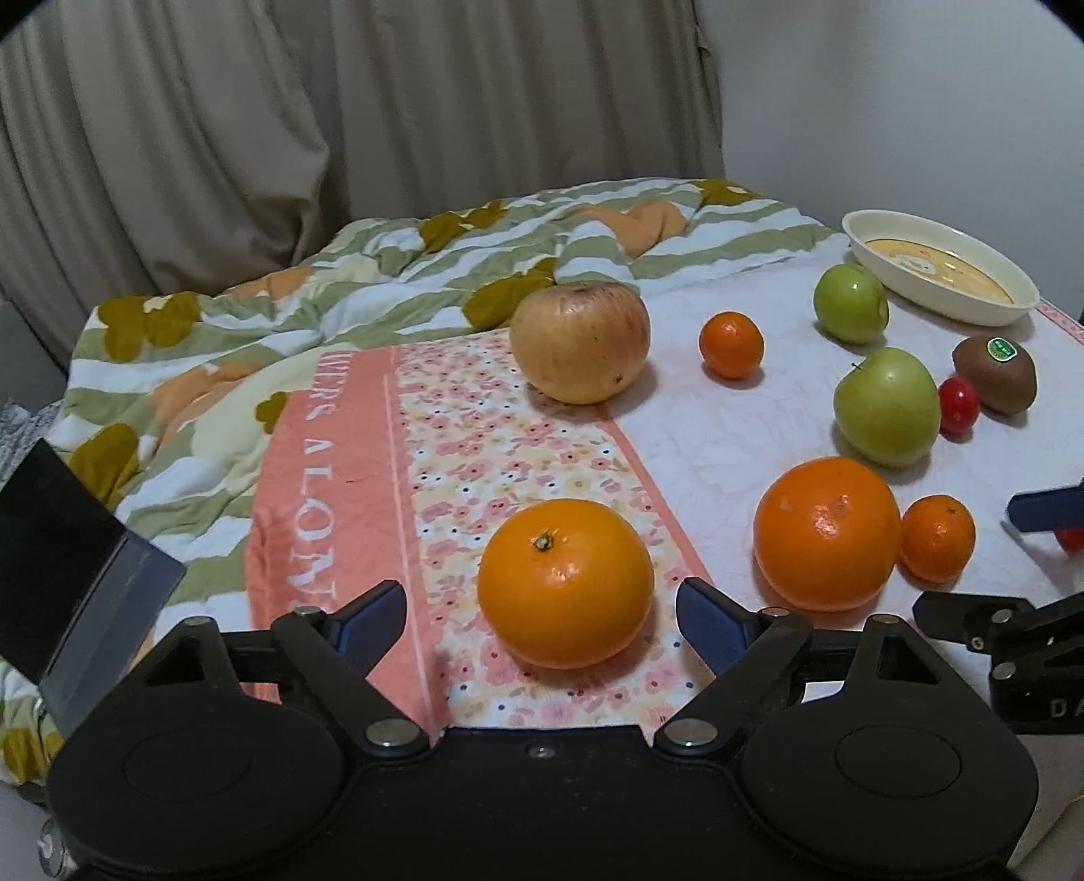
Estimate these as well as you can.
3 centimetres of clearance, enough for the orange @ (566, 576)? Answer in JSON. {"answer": false}
